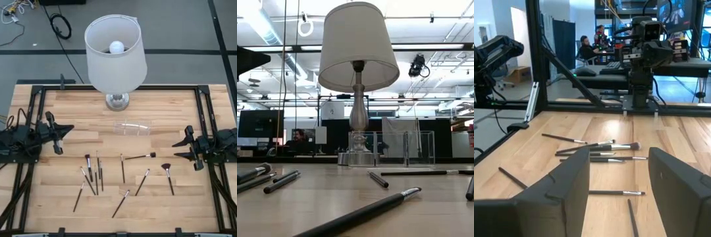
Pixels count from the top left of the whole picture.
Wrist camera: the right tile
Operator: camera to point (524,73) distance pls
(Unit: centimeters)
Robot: 497.8 centimeters.
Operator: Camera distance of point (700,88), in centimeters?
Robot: 131.0 centimeters.
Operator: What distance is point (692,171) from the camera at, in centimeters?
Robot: 7.6 centimeters.
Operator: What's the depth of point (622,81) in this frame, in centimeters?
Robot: 107.8 centimeters.
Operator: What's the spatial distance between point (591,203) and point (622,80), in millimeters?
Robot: 823 millimeters.
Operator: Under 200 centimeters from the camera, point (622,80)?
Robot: Yep.
